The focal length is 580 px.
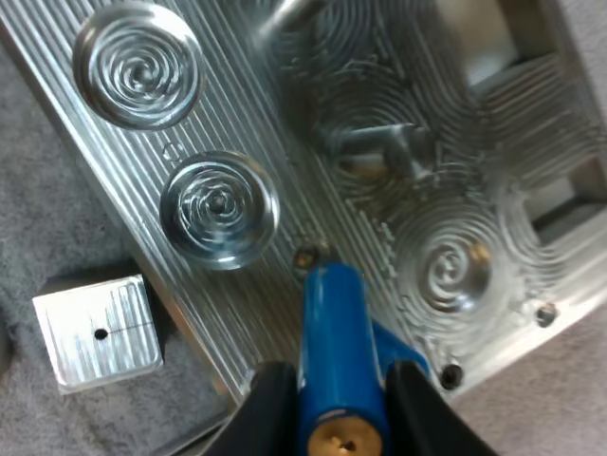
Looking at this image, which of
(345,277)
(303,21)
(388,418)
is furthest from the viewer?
(303,21)

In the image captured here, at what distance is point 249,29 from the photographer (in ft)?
0.63

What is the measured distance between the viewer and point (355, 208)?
209 mm

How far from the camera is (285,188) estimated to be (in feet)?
0.66

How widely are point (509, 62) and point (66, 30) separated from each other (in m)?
0.17

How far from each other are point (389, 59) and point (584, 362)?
208 millimetres

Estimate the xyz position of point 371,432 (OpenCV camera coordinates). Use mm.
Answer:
(9, 30, 90)

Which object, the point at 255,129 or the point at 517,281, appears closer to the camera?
the point at 255,129

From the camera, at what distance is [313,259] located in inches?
8.16

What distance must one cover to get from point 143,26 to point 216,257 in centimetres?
7.9

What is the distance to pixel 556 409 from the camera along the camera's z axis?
31.4 centimetres

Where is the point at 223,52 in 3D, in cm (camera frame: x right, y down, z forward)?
(-2.9, -6.1, 19.1)

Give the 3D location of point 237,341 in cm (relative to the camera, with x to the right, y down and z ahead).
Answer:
(-2.6, 3.7, 20.4)

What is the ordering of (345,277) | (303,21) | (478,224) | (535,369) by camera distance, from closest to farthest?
(345,277) → (303,21) → (478,224) → (535,369)

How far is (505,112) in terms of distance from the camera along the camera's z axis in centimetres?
22.1

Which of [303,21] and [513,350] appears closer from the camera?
[303,21]

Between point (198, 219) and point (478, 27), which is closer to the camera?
point (198, 219)

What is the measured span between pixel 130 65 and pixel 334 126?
0.07 meters

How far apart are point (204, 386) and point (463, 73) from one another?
0.17 meters

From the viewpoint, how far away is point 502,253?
0.23 meters

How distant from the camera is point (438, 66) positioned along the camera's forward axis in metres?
0.21

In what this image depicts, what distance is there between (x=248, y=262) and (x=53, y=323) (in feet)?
0.26

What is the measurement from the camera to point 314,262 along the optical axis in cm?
20.7
